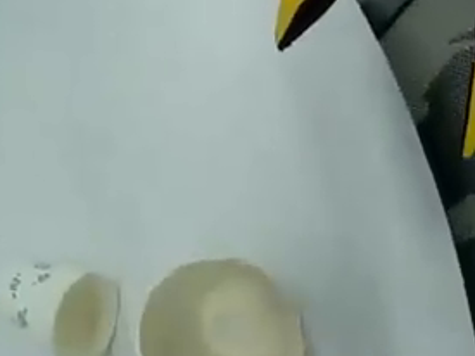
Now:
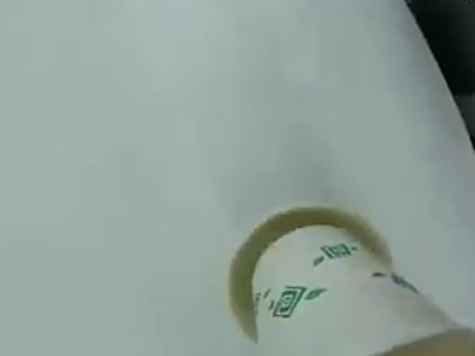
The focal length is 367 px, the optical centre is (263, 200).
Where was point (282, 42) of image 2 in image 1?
[272, 116]
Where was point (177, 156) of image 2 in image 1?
[155, 209]
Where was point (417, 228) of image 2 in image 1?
[383, 317]
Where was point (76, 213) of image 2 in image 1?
[57, 243]
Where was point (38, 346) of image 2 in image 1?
out of view
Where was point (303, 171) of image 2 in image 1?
[270, 243]
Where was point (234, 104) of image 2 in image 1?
[216, 169]
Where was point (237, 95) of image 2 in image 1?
[220, 161]
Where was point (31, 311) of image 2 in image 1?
out of view
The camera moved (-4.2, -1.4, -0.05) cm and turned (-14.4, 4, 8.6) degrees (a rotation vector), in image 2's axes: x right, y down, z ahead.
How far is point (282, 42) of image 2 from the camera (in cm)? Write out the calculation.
Same point in image 1: (272, 116)
Lens distortion: too large to triangulate
Depth by eye ≈ 26.0 cm
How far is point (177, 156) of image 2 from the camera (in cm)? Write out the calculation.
Same point in image 1: (155, 209)
Lens distortion: small
Without the rotation = (155, 209) rotated by (14.4, -4, -8.6) degrees = (120, 134)
Disparity in x = 120 − 177 = -57 px
Pixels from centre = 120 − 263 = -143 px
Depth = (focal length × move right − pixels from centre × move ahead) / disparity = (367 × (-4.2) − (-143) × (-0.05)) / (-57) = (-1541.4 − 7.15) / (-57) = -1548.55 / (-57) = 27.2 cm
